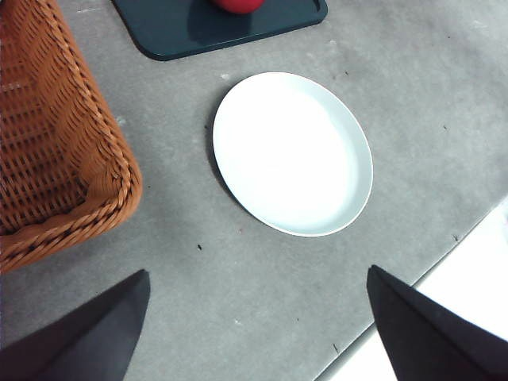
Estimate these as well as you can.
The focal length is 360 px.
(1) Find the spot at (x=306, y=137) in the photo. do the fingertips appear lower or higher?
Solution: In the photo, the fingertips appear lower than the spot at (x=306, y=137).
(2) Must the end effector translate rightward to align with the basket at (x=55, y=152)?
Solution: No.
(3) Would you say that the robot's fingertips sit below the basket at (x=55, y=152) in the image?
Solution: Yes.
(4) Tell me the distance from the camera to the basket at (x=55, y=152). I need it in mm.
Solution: Maybe 297 mm.
